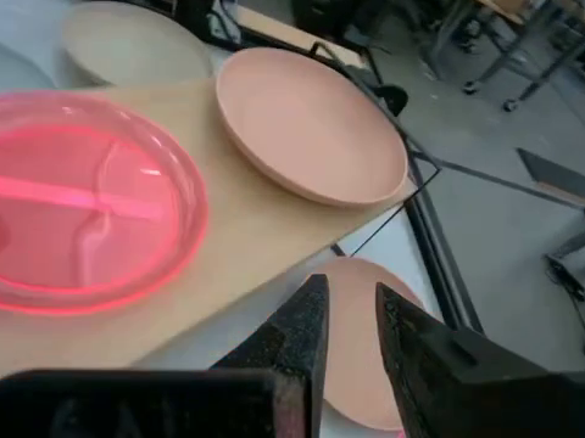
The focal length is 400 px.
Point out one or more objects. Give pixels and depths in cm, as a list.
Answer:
- dusty-pink plate (306, 122): 38.4 cm

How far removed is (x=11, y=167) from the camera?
228 mm

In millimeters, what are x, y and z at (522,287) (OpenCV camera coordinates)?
(1208, 361, 2011)

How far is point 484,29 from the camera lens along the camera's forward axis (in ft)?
11.831

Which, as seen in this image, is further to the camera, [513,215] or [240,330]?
[513,215]

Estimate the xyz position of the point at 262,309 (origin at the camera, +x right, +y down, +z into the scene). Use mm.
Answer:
(-31, 96, 416)

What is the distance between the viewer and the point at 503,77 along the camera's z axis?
157.19 inches

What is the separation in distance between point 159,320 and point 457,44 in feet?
14.871

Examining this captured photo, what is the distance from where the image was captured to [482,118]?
10.278 ft

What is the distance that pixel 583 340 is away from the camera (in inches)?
77.55

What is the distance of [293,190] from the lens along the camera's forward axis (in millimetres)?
296

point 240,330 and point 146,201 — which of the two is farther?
point 240,330

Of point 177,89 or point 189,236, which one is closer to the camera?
point 189,236

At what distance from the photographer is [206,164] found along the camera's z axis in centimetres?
29.6

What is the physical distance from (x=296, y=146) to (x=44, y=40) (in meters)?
0.385

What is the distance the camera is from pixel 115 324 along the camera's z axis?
0.668 ft

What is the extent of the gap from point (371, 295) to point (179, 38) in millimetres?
472

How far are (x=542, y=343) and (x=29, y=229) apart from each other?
2172mm
